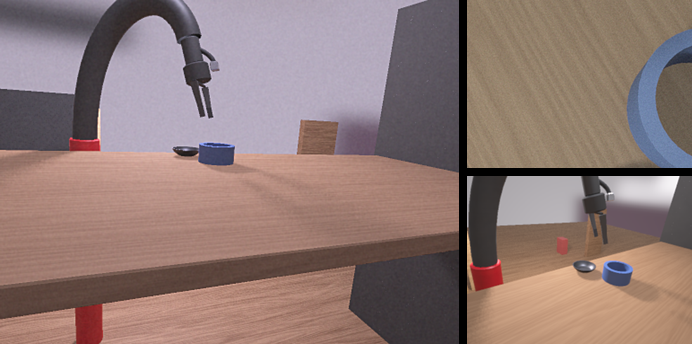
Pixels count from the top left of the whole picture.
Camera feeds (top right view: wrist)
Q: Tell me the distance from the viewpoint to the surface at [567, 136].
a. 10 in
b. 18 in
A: a. 10 in
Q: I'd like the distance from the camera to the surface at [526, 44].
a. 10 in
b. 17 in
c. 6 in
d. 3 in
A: a. 10 in
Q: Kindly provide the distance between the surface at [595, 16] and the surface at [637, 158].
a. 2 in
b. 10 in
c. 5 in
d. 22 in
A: c. 5 in
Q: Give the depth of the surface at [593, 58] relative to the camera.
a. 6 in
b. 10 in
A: b. 10 in
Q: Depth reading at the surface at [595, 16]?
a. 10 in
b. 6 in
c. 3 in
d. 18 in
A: a. 10 in
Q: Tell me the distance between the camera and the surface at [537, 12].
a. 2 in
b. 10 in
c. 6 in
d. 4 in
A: b. 10 in
